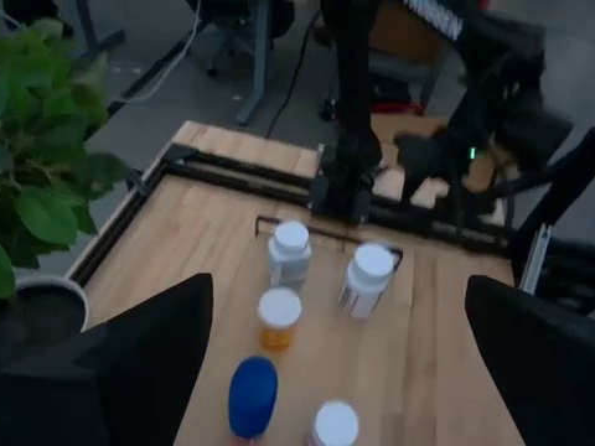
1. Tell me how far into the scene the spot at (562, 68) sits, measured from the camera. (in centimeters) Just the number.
329.0
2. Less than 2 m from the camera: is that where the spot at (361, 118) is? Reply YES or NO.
YES
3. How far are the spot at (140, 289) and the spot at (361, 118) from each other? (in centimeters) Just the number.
45.5
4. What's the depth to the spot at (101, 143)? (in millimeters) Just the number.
2310
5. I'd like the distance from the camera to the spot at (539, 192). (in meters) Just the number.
0.738
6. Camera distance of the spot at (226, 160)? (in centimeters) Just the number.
87.8
